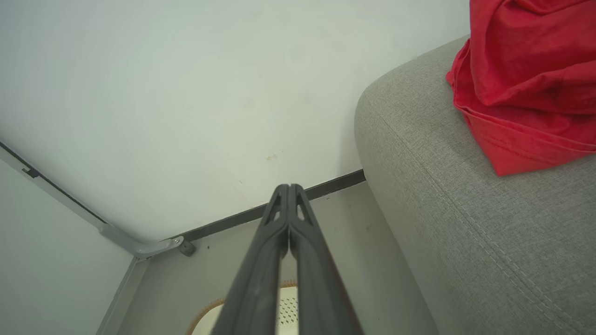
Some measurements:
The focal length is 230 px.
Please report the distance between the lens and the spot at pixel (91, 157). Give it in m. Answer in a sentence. That's 0.641 meters.
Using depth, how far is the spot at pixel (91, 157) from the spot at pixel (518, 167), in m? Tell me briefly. 0.914 meters or so.
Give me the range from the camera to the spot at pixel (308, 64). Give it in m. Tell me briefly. 0.512 meters from the camera.
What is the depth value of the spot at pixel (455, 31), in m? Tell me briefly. Around 0.469 meters.
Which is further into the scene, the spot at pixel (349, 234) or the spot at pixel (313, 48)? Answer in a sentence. The spot at pixel (349, 234) is deeper.
